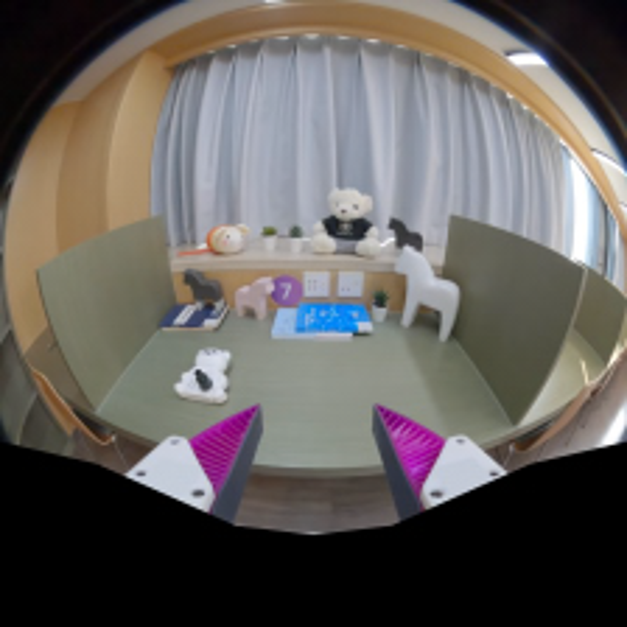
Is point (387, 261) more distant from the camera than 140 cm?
no
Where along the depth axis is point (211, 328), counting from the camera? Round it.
approx. 75 cm
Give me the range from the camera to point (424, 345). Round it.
approx. 69 cm
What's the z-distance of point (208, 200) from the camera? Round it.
approx. 101 cm
